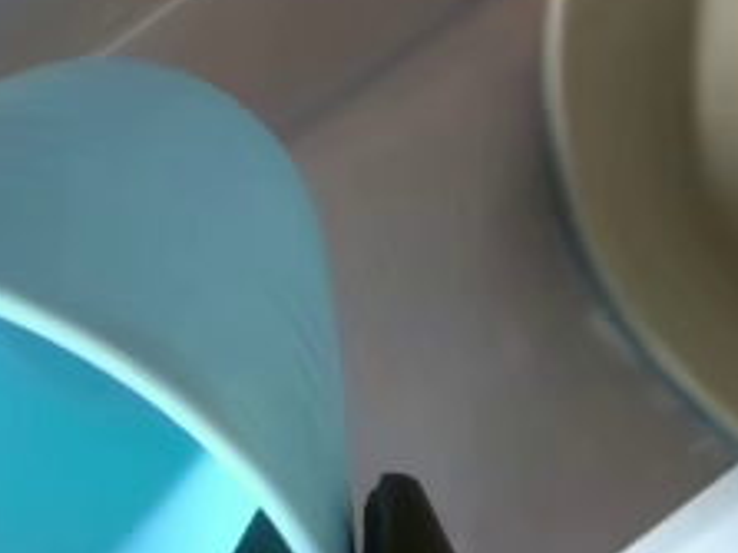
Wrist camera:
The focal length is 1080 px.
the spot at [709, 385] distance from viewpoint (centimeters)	20.7
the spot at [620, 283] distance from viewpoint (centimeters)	20.8
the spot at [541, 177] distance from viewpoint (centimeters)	29.6
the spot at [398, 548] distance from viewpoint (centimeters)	8.2
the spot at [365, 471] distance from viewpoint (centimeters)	29.3
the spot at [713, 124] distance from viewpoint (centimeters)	26.1
